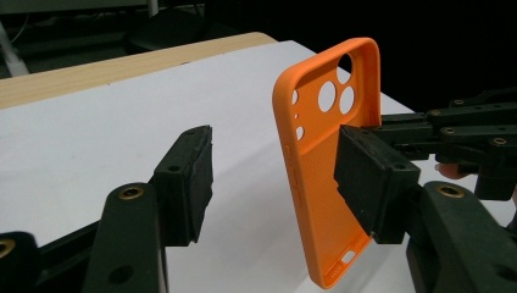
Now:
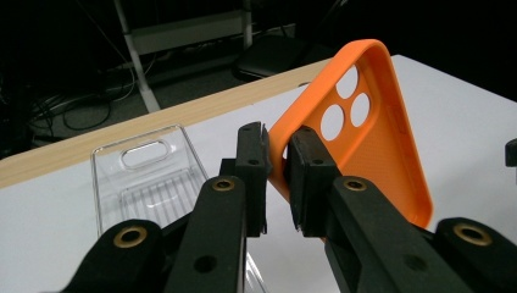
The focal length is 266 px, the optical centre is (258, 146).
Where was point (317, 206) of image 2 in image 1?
on the gripper
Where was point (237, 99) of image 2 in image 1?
[94, 76]
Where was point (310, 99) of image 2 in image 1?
moved
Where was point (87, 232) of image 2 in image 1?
out of view
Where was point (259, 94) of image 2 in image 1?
[126, 72]
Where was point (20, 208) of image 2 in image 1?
out of view
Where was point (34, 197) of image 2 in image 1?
out of view
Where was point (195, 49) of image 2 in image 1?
[90, 18]
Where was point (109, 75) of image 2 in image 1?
out of view
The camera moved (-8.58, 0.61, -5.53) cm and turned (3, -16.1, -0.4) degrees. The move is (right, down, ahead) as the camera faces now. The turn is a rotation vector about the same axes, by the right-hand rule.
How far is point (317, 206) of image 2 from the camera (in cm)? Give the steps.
In image 1: it moves with the camera, so can't triangulate
Depth ~ 8.0 cm
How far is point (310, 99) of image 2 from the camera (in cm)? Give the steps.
In image 1: it moved, so can't triangulate
Depth ~ 10.3 cm
